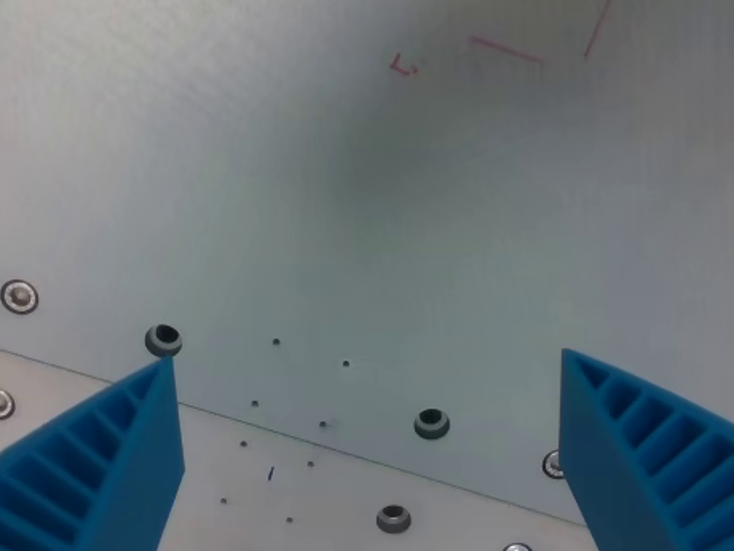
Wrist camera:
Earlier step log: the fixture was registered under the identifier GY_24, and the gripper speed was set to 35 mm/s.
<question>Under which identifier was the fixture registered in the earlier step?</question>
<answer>GY_24</answer>
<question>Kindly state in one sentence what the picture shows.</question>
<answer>The picture shows two blue gripper fingers above a largely bare grey surface that has round fittings, small holes, and a few red marks.</answer>
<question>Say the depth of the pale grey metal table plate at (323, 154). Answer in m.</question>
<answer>0.436 m</answer>
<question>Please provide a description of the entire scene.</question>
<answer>Two blue, ribbed gripper fingers extend into the view from the lower left and lower right, with nothing held between them. Beneath them is a pale grey, metallic-looking surface with a seam running across it, several small dark holes, and a number of round fittings. A few red marks appear near the top, and a short dark mark is visible near the bottom.</answer>
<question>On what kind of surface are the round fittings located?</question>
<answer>A pale grey, metallic-looking surface</answer>
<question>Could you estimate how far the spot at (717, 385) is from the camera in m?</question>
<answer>0.479 m</answer>
